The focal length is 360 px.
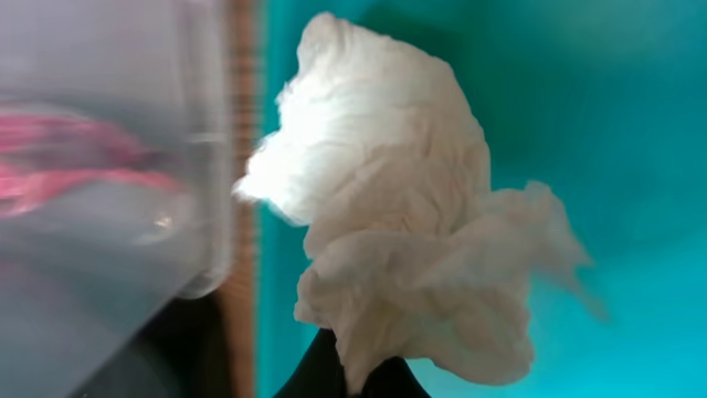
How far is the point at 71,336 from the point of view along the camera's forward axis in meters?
0.22

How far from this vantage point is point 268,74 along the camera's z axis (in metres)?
0.12

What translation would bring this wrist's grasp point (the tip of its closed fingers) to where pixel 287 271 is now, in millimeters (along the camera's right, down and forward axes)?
(-26, -5, 49)

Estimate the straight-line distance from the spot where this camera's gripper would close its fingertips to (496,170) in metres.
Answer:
0.06

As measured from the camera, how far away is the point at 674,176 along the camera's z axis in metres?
0.10

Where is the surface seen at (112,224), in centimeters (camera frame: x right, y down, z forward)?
(-12.0, 1.2, 17.6)

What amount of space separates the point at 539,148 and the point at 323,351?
0.08 meters

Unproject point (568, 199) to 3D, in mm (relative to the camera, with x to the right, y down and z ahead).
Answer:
(65, 0, 108)

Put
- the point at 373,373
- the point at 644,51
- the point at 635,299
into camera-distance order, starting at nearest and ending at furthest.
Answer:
the point at 373,373
the point at 644,51
the point at 635,299

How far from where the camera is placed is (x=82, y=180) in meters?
0.17

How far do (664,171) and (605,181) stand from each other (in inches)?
0.54

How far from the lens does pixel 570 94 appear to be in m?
0.10

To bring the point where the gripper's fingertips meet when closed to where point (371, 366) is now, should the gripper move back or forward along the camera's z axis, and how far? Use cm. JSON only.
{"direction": "back", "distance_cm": 3.1}

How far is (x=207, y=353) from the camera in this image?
7.31 inches

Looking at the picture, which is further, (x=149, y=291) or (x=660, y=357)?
(x=149, y=291)

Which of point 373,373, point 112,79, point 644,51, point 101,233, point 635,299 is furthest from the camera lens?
point 101,233

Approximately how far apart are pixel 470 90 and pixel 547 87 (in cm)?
2.1

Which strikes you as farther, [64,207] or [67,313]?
[67,313]

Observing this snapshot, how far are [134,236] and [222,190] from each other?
0.07 metres

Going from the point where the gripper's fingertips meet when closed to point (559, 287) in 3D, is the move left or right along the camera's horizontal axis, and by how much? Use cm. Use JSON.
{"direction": "right", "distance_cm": 6.8}

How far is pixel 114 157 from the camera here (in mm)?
160

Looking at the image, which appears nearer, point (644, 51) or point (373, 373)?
point (373, 373)

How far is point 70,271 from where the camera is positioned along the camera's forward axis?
0.654ft

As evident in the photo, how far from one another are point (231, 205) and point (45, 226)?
124 mm

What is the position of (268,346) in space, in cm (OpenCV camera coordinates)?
(-3.8, 6.6, 16.1)

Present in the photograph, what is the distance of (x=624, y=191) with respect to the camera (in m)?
0.10

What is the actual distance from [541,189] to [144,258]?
0.18m
